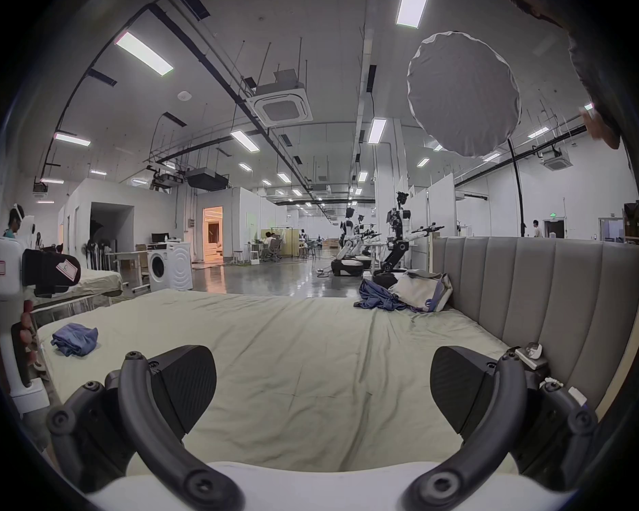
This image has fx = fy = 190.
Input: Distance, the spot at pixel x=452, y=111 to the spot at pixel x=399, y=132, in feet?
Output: Approximately 20.6 feet.
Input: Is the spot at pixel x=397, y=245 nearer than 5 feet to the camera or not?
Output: No.
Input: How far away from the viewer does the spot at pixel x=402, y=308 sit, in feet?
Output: Approximately 2.8 feet.
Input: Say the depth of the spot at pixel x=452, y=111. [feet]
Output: Approximately 2.6 feet.
